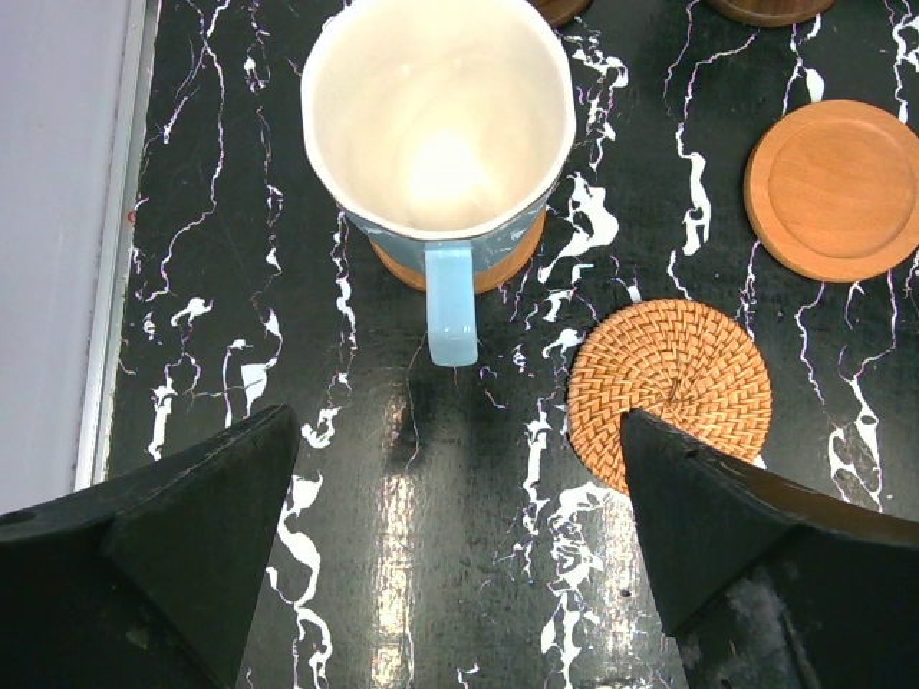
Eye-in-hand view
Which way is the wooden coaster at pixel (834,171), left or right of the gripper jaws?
right

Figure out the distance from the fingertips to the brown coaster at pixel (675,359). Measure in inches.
6.3

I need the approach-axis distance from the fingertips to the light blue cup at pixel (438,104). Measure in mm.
146

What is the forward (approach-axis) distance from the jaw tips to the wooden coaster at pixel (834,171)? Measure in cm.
16.2

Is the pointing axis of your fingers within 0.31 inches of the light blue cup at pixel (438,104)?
No

